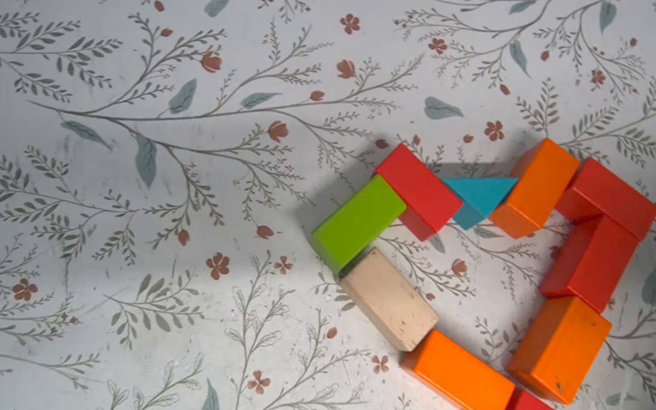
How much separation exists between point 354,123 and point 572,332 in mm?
201

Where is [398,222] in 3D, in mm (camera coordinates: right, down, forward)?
(51, 14, 276)

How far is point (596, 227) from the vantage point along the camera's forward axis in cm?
26.4

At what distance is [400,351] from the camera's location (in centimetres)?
24.8

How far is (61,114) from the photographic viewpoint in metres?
0.270

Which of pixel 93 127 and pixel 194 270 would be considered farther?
pixel 93 127

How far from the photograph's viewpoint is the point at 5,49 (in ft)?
0.921

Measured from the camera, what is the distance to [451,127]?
0.305 metres

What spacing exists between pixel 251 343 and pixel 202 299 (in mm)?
44

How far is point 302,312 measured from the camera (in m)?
0.248

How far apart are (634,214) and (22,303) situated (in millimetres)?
419

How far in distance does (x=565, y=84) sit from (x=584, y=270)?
15.7cm

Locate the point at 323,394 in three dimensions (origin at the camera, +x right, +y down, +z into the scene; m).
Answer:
(-0.004, 0.119, 0.234)

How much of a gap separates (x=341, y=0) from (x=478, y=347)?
0.278m

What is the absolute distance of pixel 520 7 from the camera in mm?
347

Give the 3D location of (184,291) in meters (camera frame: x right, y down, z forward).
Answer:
(-0.099, 0.056, 0.243)

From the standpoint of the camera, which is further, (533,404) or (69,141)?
(69,141)

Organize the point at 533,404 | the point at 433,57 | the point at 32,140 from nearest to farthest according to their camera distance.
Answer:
the point at 533,404 < the point at 32,140 < the point at 433,57

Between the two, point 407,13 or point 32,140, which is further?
point 407,13

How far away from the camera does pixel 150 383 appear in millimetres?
223

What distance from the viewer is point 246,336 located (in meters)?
0.239

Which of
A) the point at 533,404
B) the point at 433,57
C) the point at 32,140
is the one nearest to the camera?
the point at 533,404

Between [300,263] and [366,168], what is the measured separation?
3.33 inches
